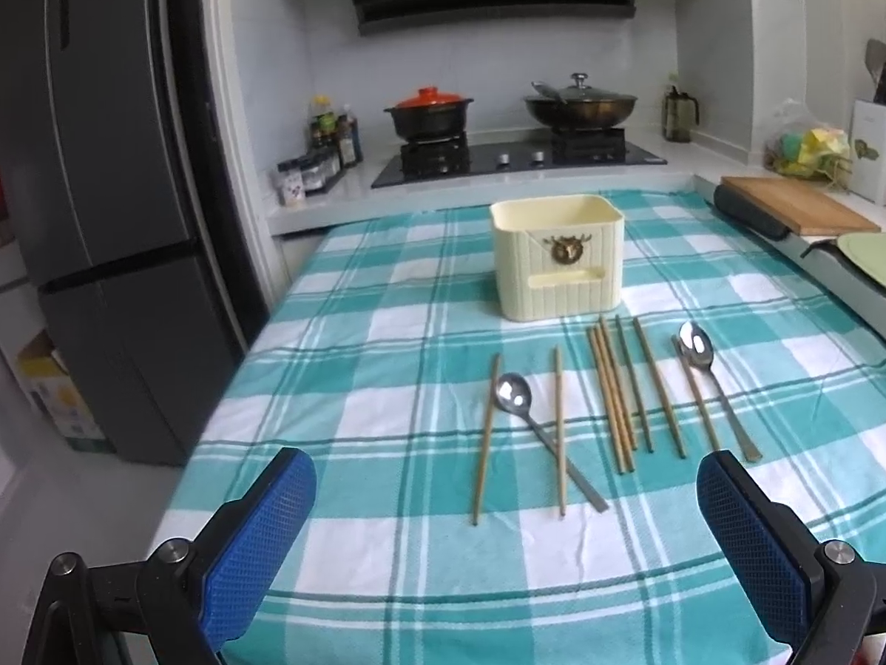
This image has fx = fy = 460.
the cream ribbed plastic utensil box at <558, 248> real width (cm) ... 16
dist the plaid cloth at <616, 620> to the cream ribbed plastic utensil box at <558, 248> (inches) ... 16
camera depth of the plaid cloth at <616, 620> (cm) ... 25
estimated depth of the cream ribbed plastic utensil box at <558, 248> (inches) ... 21
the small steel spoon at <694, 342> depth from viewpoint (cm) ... 48
